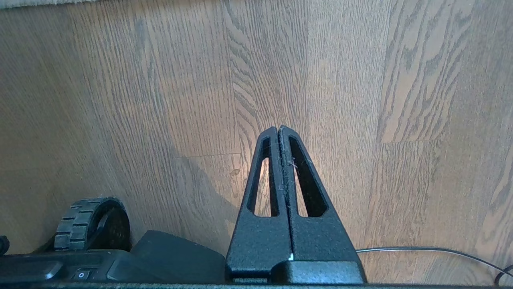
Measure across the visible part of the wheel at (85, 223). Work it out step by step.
Physical size ≈ 12.1 cm
Endpoints: (59, 224), (128, 223)
Size in the image = √((128 − 59)² + (224 − 223)²) = 69 px
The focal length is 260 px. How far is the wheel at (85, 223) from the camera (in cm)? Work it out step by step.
Distance from the camera = focal length × physical size / size in the image = 260 × 12.1 / 69 = 45.6 cm
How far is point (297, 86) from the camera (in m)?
0.43
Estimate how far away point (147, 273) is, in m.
0.36
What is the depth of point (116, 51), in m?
0.42
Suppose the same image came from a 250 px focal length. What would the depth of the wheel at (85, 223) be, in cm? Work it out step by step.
Distance from the camera = focal length × physical size / size in the image = 250 × 12.1 / 69 = 43.8 cm
